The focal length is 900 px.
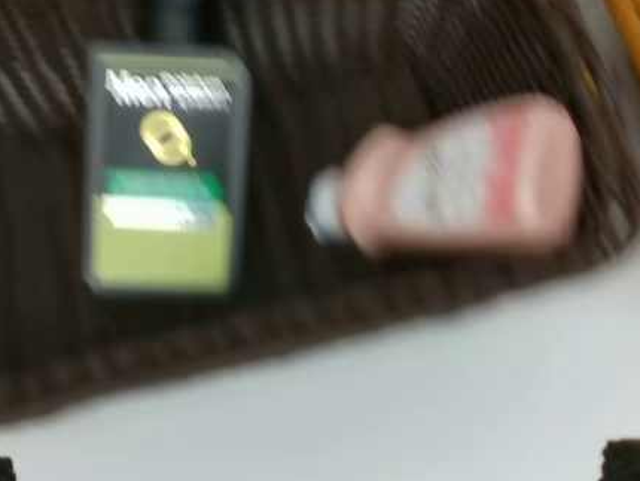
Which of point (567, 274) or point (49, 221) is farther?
point (49, 221)

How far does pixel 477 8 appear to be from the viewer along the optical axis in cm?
39.0

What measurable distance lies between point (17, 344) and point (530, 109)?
237 mm

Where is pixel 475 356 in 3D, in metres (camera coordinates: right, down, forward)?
(0.067, 0.050, 0.391)

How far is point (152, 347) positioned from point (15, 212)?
158mm

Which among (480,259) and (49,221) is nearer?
(480,259)

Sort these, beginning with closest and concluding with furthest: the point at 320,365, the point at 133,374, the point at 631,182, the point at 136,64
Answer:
the point at 133,374 → the point at 631,182 → the point at 136,64 → the point at 320,365

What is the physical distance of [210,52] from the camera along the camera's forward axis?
0.350 m

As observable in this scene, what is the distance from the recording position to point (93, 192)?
0.358 meters

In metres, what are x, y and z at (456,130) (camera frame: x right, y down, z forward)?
(0.050, -0.041, 0.338)

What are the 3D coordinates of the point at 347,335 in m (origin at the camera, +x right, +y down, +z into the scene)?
(0.009, 0.031, 0.292)

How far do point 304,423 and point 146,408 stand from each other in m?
0.068

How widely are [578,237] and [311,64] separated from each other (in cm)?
17.3

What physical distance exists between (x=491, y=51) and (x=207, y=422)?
19.7cm

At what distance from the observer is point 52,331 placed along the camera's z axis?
0.395 m

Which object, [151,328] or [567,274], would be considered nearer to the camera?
[567,274]

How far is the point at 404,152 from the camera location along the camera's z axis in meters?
0.348

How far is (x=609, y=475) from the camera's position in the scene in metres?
0.120

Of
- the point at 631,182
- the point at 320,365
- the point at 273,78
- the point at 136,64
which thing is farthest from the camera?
the point at 273,78

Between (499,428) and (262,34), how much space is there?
0.203m

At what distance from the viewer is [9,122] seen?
1.397ft

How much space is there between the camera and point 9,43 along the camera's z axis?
0.395 meters

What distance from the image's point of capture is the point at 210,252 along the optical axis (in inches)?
14.17
